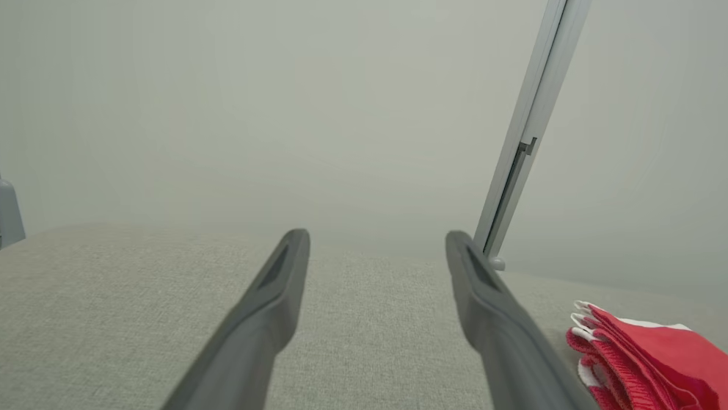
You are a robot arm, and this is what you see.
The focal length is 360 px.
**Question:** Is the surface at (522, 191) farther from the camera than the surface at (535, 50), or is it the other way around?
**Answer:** the surface at (522, 191)

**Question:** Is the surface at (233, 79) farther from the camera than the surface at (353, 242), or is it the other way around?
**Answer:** the surface at (353, 242)

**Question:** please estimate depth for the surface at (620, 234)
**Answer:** 72 cm

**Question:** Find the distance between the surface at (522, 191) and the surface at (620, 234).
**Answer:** 25 cm

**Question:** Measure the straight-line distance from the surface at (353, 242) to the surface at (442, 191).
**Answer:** 22 cm

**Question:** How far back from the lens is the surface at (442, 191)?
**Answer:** 71 cm

